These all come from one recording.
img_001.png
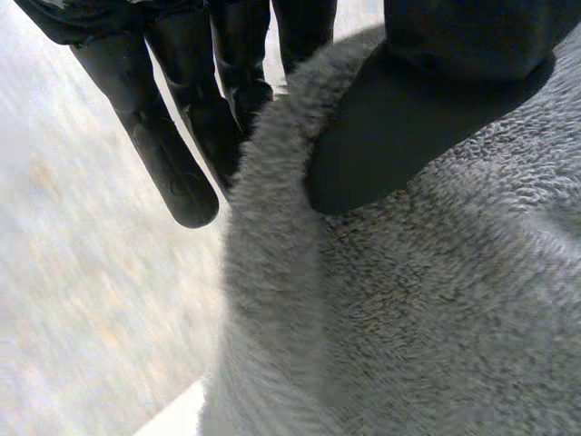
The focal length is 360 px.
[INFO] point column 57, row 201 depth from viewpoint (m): 0.53
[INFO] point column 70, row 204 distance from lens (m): 0.54
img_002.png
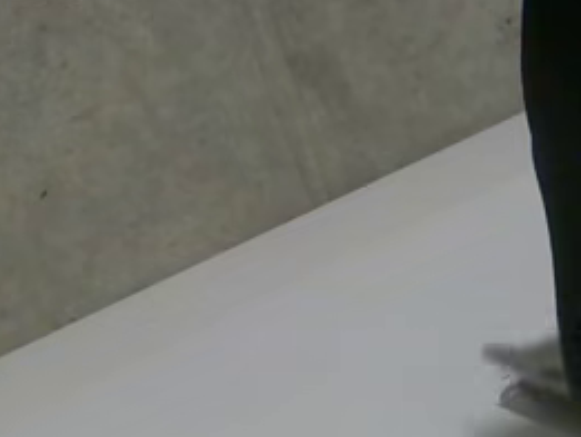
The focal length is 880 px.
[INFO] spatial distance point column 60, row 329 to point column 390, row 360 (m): 0.35
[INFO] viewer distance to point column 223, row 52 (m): 0.70
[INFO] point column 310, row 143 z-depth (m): 0.73
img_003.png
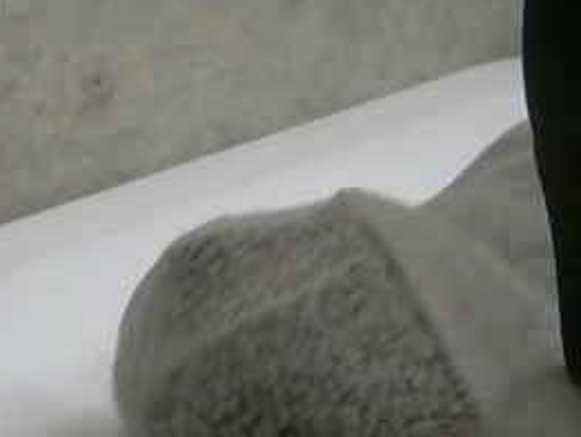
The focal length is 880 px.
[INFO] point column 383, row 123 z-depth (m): 0.71
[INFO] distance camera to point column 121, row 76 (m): 0.66
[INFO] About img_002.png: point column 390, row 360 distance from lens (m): 0.40
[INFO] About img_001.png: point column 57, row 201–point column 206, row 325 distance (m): 0.30
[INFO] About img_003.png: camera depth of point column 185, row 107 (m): 0.70
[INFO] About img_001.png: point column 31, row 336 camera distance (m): 0.51
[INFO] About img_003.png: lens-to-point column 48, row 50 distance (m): 0.62
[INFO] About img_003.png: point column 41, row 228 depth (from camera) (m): 0.55
